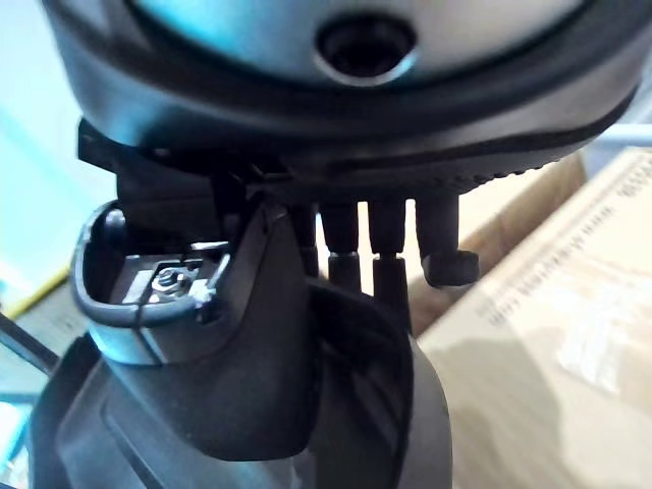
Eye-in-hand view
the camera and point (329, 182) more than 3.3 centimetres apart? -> Yes
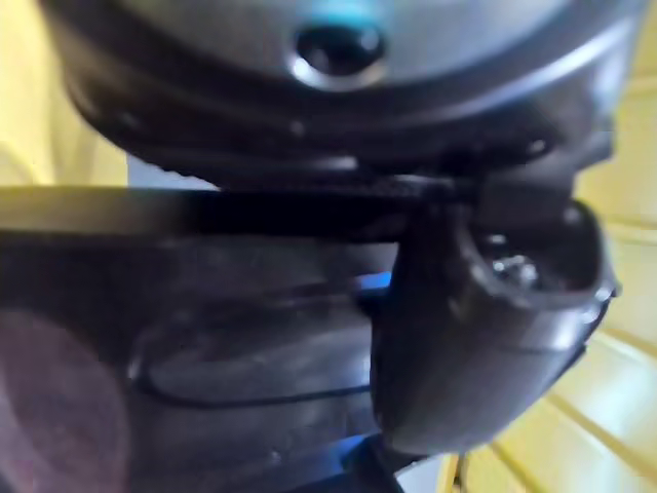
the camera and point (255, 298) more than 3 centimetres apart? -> Yes
